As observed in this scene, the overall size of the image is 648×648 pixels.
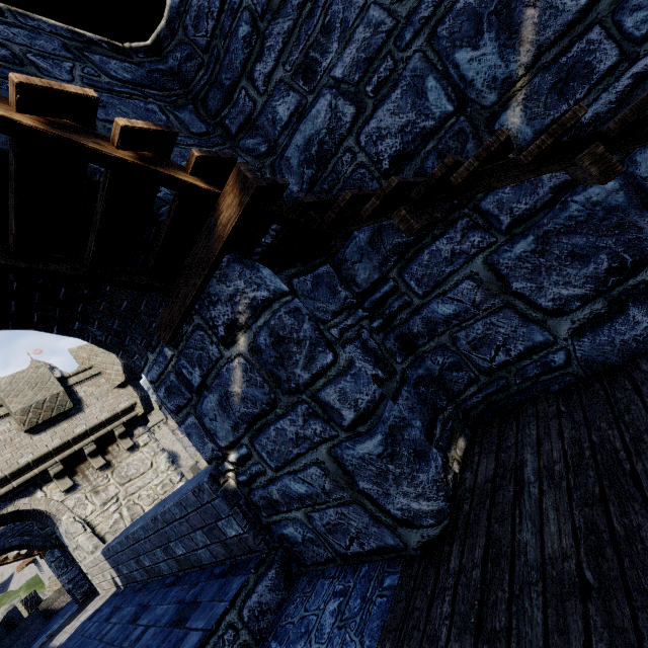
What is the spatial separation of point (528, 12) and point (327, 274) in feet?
8.38

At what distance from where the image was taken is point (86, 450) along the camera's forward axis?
10.8 meters

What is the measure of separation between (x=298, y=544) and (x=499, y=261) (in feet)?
11.4

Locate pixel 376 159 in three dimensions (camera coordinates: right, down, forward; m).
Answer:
(0.52, -1.63, 3.20)

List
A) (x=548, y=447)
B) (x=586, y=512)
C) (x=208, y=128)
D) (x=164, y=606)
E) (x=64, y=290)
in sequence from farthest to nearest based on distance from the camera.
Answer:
(x=164, y=606) → (x=208, y=128) → (x=64, y=290) → (x=548, y=447) → (x=586, y=512)

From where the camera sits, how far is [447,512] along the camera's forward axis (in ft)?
7.80

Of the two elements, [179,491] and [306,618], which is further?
[179,491]

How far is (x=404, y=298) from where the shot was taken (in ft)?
11.7

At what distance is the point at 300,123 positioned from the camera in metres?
3.46

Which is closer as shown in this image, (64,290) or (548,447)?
(548,447)

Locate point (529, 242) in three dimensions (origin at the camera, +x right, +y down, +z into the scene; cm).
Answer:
(178, -71, 281)

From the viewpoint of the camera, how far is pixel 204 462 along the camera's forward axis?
5184cm

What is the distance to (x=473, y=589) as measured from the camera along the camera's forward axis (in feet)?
6.53

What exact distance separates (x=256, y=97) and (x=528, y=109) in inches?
107

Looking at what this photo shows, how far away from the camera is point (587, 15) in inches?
86.7

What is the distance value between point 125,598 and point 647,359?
30.8ft

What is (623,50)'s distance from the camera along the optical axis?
2.18 m

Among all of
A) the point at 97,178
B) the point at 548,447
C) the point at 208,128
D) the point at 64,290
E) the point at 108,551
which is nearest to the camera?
the point at 97,178

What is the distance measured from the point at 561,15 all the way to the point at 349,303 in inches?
106

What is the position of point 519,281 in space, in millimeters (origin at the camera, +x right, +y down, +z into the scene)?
(1786, -383, 2953)

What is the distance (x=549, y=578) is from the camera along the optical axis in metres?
1.74

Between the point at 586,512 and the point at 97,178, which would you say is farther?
the point at 97,178

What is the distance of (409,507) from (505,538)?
63 centimetres
